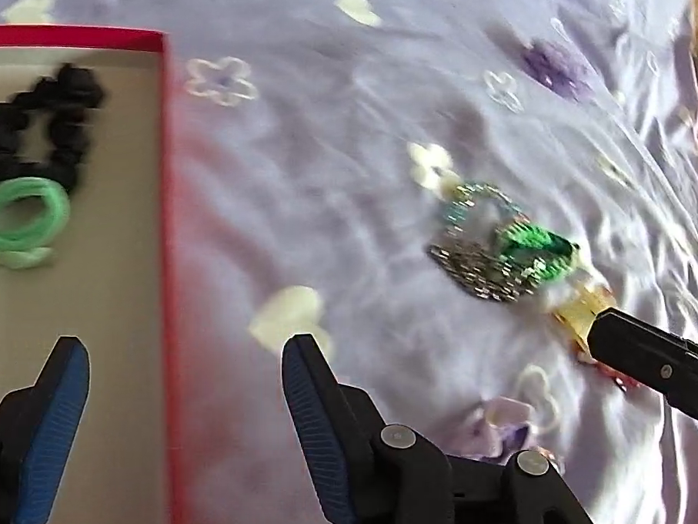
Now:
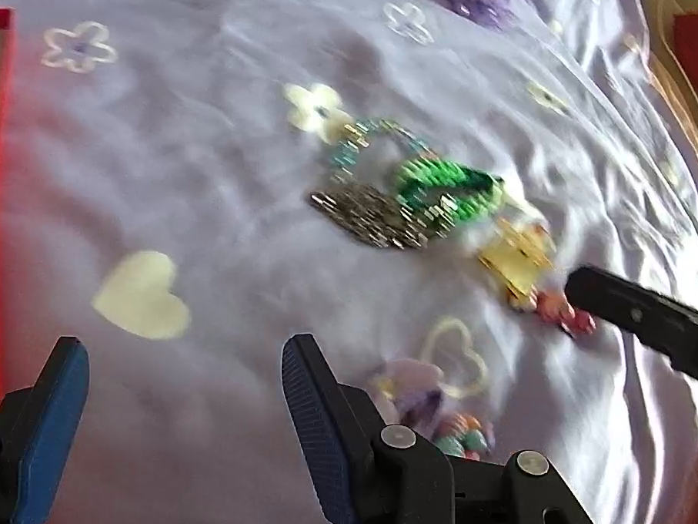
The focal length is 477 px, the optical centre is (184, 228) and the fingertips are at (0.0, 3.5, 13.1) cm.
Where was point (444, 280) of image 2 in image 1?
[530, 332]
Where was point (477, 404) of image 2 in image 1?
[551, 440]
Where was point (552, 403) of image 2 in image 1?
[607, 444]
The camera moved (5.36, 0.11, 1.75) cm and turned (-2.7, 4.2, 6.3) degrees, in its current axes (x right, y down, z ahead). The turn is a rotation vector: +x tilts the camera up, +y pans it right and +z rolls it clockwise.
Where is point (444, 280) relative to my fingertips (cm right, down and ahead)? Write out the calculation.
Match in image 1: (530, 332)
Lens distortion: too large to triangulate
Depth ~ 20.7 cm
Right of the camera ~ 12.7 cm
Down from the camera ~ 2.6 cm
From the fingertips = (right, down, depth) - fingertips = (12.7, 2.6, 20.7) - (0.0, 3.5, 13.1) = (12.7, -0.9, 7.6) cm
Would closing now pinch that exact spot? no
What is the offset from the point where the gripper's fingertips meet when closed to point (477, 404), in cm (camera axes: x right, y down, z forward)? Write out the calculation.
Match in image 1: (551, 440)
Lens distortion: too large to triangulate
Depth ~ 17.1 cm
Right of the camera ~ 12.9 cm
Down from the camera ~ 7.7 cm
From the fingertips = (right, down, depth) - fingertips = (12.9, 7.7, 17.1) - (0.0, 3.5, 13.1) = (12.9, 4.2, 4.0) cm
Would closing now pinch that exact spot? no
